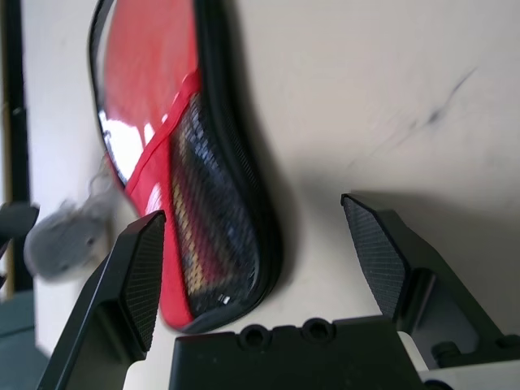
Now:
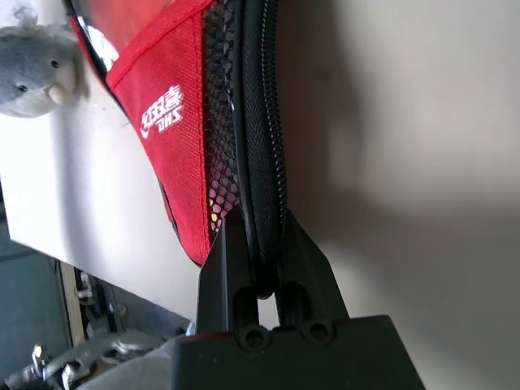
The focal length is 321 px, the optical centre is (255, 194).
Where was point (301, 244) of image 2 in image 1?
on the gripper
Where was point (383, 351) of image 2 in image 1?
on the gripper
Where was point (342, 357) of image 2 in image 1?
on the gripper
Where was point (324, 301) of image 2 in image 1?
on the gripper
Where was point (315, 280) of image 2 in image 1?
on the gripper
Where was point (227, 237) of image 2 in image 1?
on the gripper
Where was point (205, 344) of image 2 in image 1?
on the gripper
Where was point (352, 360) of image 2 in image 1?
on the gripper
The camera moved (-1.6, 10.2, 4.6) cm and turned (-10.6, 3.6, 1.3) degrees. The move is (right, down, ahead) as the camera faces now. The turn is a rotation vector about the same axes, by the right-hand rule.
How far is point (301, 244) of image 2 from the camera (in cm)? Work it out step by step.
Same point in image 1: it moves with the camera, so can't triangulate
Depth by eye ≈ 10.4 cm
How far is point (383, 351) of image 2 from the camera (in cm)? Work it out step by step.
Same point in image 1: it moves with the camera, so can't triangulate
Depth by eye ≈ 6.2 cm
